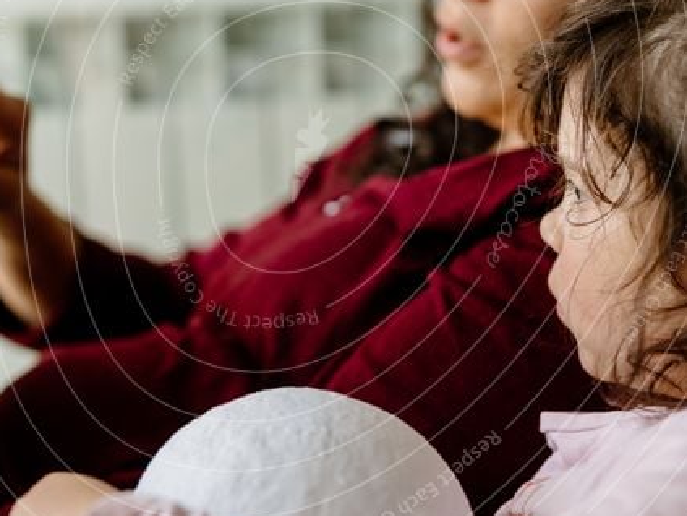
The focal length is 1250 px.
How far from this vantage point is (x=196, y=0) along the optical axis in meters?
1.16

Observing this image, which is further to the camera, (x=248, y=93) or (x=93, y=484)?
(x=248, y=93)

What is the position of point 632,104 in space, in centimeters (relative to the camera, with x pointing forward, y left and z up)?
(51, -12, 6)

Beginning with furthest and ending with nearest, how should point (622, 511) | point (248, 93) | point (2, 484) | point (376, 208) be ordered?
1. point (248, 93)
2. point (376, 208)
3. point (2, 484)
4. point (622, 511)

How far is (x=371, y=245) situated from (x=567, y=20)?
17 cm

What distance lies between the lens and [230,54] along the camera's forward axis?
4.43ft

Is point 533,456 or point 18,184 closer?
point 533,456

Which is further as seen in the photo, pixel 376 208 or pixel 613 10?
pixel 376 208

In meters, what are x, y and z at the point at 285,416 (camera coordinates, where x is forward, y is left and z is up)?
(0.46, 0.02, -0.06)

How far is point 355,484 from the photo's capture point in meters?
0.45

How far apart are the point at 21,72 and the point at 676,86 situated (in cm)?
107

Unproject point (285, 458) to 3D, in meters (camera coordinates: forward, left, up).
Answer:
(0.45, 0.02, -0.07)

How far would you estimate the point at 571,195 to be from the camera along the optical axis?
0.54 meters

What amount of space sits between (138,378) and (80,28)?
0.82m

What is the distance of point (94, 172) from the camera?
1454 millimetres

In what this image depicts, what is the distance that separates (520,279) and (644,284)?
0.07 meters

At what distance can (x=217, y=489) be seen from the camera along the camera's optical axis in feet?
1.48

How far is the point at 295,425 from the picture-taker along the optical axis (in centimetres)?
46

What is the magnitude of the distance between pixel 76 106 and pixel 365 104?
332 mm

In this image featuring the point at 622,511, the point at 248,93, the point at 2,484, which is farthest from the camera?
the point at 248,93

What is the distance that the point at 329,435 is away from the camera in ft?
1.50

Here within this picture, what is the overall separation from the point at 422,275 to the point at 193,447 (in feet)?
0.65

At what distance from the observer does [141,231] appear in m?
1.41
